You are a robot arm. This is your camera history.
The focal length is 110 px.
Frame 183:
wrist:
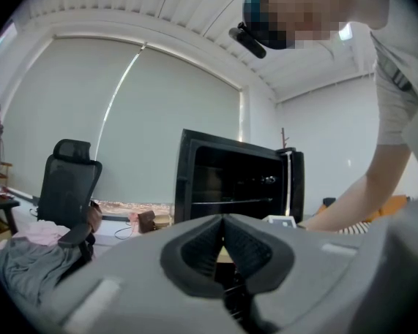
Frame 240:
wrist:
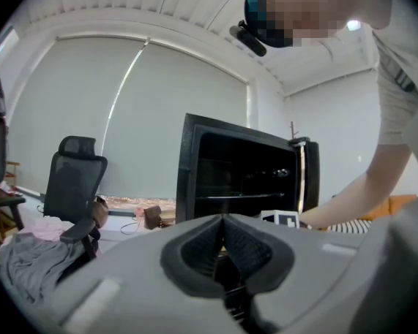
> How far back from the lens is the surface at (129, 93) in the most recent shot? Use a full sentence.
The distance from the camera to the surface at (129, 93) in the most recent shot is 0.86 m.
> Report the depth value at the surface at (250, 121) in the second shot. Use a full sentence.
Seen from the camera, the surface at (250, 121) in the second shot lies at a depth of 1.52 m.
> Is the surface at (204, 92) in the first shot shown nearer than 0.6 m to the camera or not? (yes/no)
No.
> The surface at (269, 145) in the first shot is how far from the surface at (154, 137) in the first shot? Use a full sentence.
Measured point to point, the surface at (154, 137) in the first shot and the surface at (269, 145) in the first shot are 1.76 m apart.
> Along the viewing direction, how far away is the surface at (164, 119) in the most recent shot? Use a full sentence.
The surface at (164, 119) in the most recent shot sits 1.03 m from the camera.
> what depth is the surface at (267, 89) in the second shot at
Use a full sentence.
The photo places the surface at (267, 89) in the second shot at a depth of 1.55 m.
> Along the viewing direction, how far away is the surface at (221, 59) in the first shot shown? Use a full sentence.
The camera sees the surface at (221, 59) in the first shot shown at a depth of 1.21 m.
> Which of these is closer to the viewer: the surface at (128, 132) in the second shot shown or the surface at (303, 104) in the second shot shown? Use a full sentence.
Between the surface at (128, 132) in the second shot shown and the surface at (303, 104) in the second shot shown, the one that comes first in depth is the surface at (128, 132) in the second shot shown.
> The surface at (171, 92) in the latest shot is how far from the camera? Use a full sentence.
From the lens, the surface at (171, 92) in the latest shot is about 1.05 m away.
